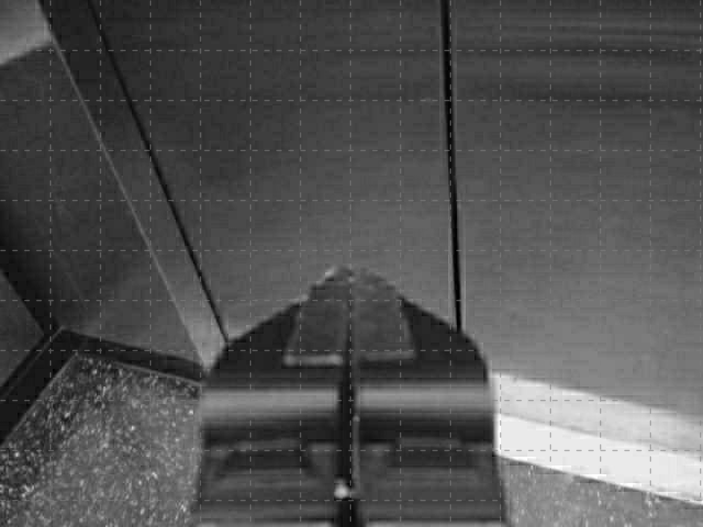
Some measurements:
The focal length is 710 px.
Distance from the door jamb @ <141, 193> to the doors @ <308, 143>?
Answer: 291 millimeters
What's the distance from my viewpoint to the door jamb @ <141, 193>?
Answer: 913 millimeters
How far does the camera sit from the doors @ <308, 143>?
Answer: 745 millimeters
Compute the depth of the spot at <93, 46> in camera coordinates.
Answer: 746 millimeters
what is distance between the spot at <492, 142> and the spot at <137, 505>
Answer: 805 millimeters
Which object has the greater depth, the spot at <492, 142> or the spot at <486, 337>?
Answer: The spot at <486, 337>
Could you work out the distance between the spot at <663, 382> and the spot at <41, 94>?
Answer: 816 millimeters
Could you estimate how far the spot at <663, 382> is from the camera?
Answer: 839 millimeters
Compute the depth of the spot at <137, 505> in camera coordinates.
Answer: 1078 millimeters
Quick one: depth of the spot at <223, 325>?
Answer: 1099 millimeters
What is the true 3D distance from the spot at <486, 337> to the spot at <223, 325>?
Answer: 431 millimeters
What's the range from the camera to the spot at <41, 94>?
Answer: 833 millimeters
